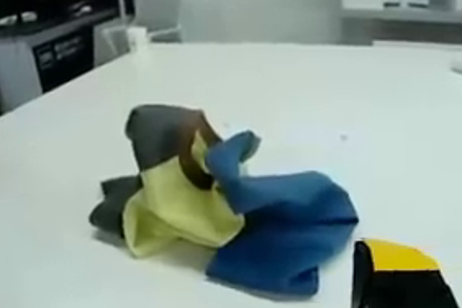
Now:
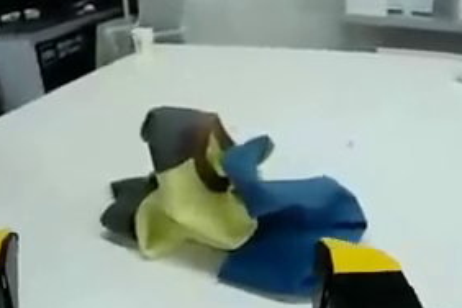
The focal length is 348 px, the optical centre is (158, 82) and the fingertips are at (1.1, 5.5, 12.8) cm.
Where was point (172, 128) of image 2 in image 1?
[156, 126]
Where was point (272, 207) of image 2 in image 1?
[258, 203]
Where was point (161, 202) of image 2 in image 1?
[146, 200]
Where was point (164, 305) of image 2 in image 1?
[151, 303]
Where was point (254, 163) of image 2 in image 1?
[237, 160]
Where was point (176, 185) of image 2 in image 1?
[160, 184]
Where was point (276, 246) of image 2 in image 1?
[263, 243]
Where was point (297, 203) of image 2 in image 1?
[284, 200]
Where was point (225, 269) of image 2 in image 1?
[212, 267]
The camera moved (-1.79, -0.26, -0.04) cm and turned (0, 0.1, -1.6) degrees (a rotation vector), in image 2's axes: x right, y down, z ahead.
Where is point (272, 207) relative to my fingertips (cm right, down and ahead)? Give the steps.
Same point in image 1: (258, 203)
Lens distortion: too large to triangulate
Depth ≈ 25.9 cm
Right of the camera ≈ 9.2 cm
Down from the camera ≈ 10.1 cm
Offset = (right, down, depth) − fingertips = (9.2, 10.1, 25.9) − (1.1, 5.5, 12.8) = (8.1, 4.6, 13.1) cm
Would closing now pinch that exact spot? no
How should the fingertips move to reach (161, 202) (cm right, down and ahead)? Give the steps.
Same point in image 1: (146, 200)
Lens distortion: small
Corrected for the turn = (146, 200) rotated by (0, -0.1, 1.6) degrees = (142, 200)
Shift in x = 142 − 161 = -19 px
Pixels from centre = 142 − 158 = -16 px
Depth = (focal length × move right − pixels from centre × move ahead) ÷ shift = (348 × (-1.79) − (-16) × (-0.04)) ÷ (-19) = (-622.92 − 0.64) ÷ (-19) = -623.56 ÷ (-19) = 32.8 cm
Right of the camera ≈ 0.2 cm
Down from the camera ≈ 11.8 cm
Offset = (right, down, depth) − fingertips = (0.2, 11.8, 32.8) − (1.1, 5.5, 12.8) = (-0.9, 6.3, 20.0) cm
Would closing now pinch that exact spot? no
